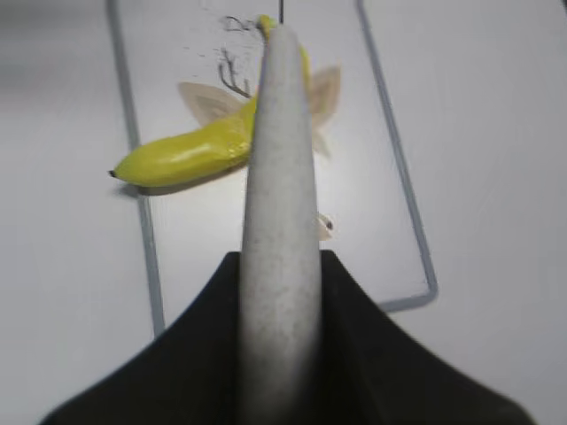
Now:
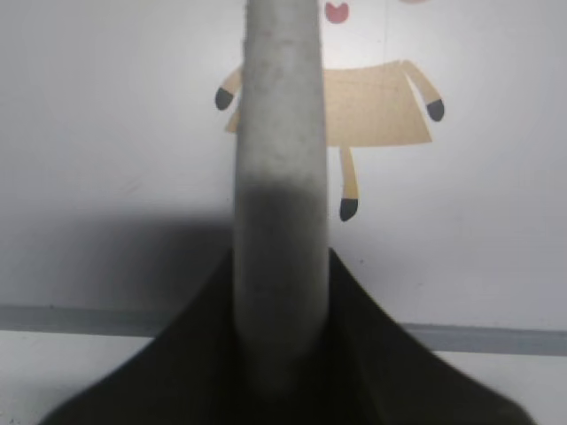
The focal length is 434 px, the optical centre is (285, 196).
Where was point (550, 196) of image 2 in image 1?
[367, 247]
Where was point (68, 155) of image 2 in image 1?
[196, 272]
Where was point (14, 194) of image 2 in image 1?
[176, 293]
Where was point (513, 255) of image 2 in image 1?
[362, 270]
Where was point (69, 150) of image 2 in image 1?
[196, 270]
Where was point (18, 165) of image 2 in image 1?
[176, 281]
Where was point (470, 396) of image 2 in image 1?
on the gripper
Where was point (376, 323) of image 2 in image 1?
on the gripper
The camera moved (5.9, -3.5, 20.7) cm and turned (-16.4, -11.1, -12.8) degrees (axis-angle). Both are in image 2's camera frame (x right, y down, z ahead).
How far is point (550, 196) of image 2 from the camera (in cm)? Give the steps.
Match in image 1: (367, 247)
Lens distortion: small
Without the rotation = (367, 247) rotated by (16.4, 11.1, 12.8) degrees = (458, 150)
Disparity in x = 458 − 550 = -92 px
Pixels from centre = 458 − 285 = 173 px
Depth = (focal length × move right − pixels from centre × move ahead) / disparity = (434 × 5.9 − 173 × 20.7) / (-92) = (2560.6 − 3581.1) / (-92) = -1020.5 / (-92) = 11.1 cm
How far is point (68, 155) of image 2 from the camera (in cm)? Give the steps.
Match in image 1: (196, 272)
Lens distortion: small
Without the rotation = (196, 272) rotated by (16.4, 11.1, 12.8) degrees = (281, 135)
Disparity in x = 281 − 68 = 213 px
Pixels from centre = 281 − 285 = -4 px
Depth = (focal length × move right − pixels from centre × move ahead) / disparity = (434 × 5.9 − (-4) × 20.7) / 213 = (2560.6 − (-82.8)) / 213 = 2643.4 / 213 = 12.4 cm
